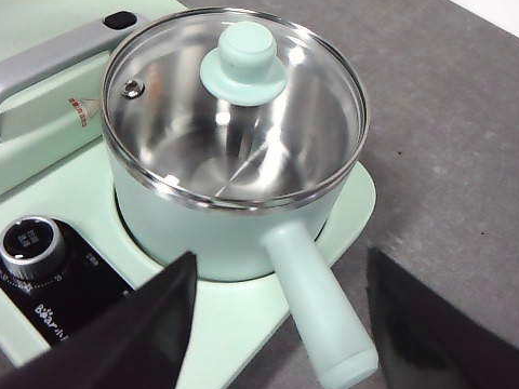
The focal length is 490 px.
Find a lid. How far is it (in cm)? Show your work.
Pixel: (218, 78)
Endpoints: (101, 100), (367, 116)
Apparent size = √((367 − 101)² + (116 − 100)²) = 266 px
Physical size ≈ 15.4 cm
Distance = focal length × physical size ÷ apparent size = 490 × 15.4 ÷ 266 = 28.4 cm
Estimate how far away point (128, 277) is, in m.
0.301
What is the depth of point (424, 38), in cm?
61.7
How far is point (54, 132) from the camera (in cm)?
32.5
